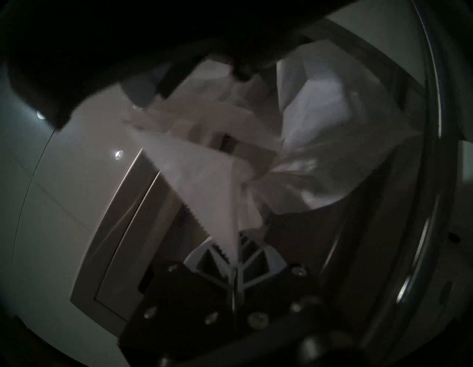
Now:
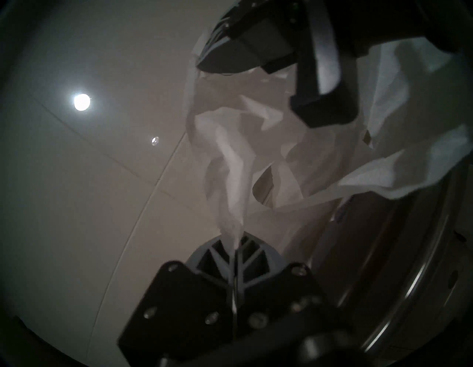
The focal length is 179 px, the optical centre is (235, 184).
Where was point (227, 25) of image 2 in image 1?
moved
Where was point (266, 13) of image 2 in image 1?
moved
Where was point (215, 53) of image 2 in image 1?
moved
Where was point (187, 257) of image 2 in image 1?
[60, 270]
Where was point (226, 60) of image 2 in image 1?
moved
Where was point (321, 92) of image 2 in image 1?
moved
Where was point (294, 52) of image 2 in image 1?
moved
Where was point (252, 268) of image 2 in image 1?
on the gripper
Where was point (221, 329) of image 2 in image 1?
on the gripper
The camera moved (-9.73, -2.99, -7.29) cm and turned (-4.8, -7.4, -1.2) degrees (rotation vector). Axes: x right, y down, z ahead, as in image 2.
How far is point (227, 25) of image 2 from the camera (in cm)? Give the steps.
Same point in image 1: it moved, so can't triangulate
Depth ≈ 8.0 cm
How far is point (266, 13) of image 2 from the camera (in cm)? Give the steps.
Same point in image 1: it moved, so can't triangulate
Depth ≈ 6.5 cm
